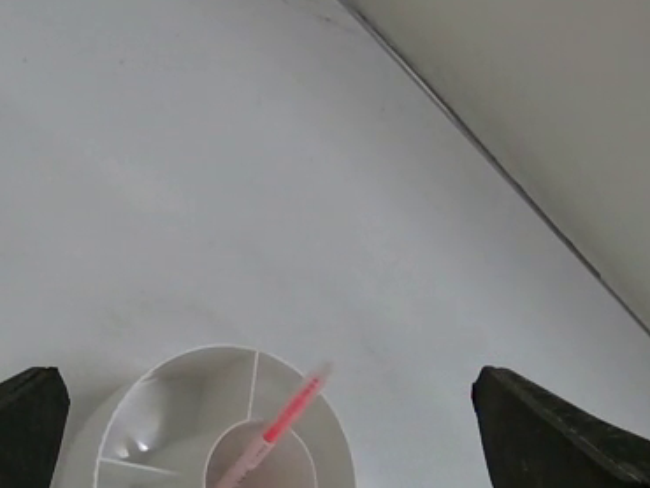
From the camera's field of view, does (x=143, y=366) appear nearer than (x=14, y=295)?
No

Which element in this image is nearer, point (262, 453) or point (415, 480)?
point (262, 453)

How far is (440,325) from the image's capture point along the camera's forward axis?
592 mm

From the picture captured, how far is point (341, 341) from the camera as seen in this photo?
0.526 metres

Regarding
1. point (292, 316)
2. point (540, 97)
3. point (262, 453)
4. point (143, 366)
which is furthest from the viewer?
point (540, 97)

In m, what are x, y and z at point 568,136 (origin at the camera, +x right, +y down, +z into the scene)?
(0.238, -0.104, 0.693)

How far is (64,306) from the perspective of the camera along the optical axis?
16.30 inches

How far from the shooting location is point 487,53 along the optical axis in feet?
2.216

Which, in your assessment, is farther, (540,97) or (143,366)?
(540,97)

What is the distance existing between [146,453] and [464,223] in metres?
0.382

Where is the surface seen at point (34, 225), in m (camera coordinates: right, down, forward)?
(-0.181, -0.011, 0.422)

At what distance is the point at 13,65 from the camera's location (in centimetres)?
45.4

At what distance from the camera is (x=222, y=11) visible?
1.907 feet

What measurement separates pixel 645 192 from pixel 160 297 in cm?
49.5

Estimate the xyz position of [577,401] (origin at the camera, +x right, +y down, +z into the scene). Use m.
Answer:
(0.243, 0.152, 0.661)

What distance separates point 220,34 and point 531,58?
29.0cm

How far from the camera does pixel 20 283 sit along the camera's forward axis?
404mm

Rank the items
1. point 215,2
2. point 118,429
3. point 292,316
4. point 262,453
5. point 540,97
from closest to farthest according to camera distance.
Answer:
point 262,453 → point 118,429 → point 292,316 → point 215,2 → point 540,97

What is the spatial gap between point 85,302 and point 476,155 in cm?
43.8

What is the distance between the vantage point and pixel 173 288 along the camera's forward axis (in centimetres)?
46.0

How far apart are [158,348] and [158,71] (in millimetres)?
214

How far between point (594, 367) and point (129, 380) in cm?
48.4

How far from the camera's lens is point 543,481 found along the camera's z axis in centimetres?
11.0
